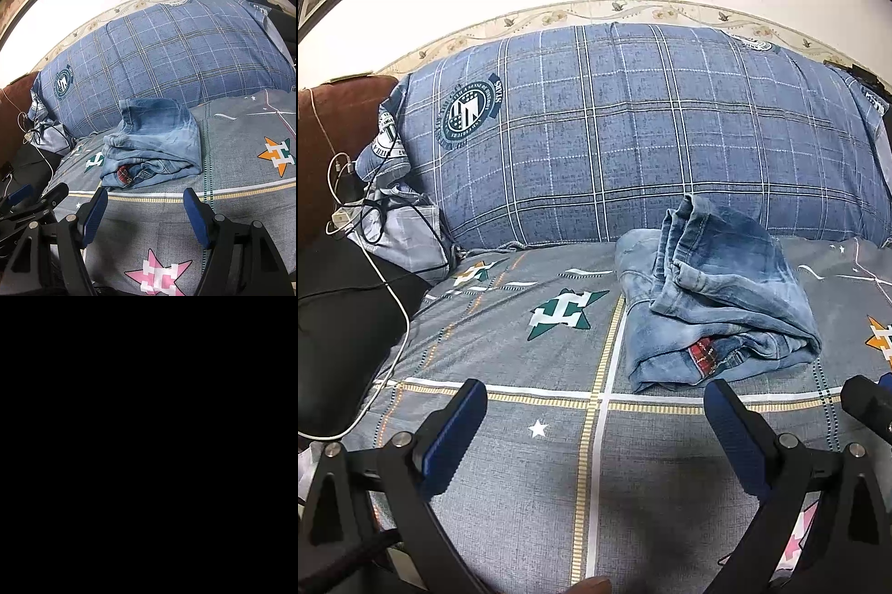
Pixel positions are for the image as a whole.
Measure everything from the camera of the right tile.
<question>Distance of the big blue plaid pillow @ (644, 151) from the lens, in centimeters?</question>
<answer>about 42.8 cm</answer>
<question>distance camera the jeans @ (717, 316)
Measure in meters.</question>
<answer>about 0.206 m</answer>
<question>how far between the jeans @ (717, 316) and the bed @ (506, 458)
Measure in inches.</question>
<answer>about 8.0 in</answer>
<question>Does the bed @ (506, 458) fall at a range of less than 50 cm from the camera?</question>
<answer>yes</answer>
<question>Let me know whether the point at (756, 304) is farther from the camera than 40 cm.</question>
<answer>no</answer>
